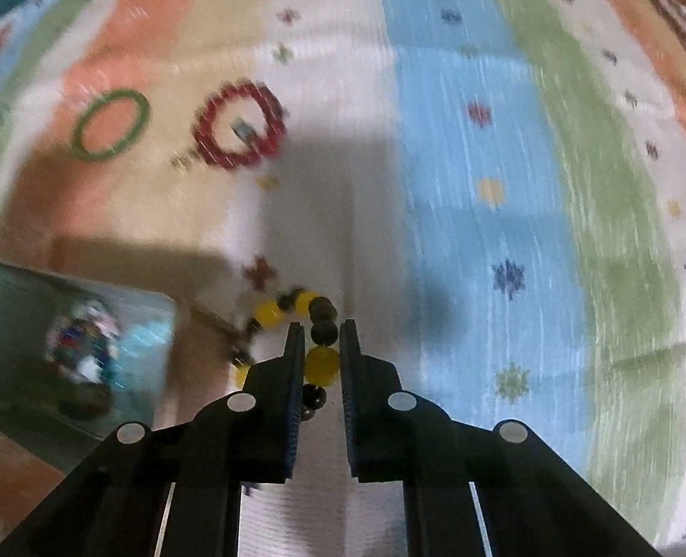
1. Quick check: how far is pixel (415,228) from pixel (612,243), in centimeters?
14.8
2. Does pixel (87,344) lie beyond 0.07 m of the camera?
Yes
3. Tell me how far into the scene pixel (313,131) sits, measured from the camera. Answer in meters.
0.219
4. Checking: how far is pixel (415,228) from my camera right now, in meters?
0.200
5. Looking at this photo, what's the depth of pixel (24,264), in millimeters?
193
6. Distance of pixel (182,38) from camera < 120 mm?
No
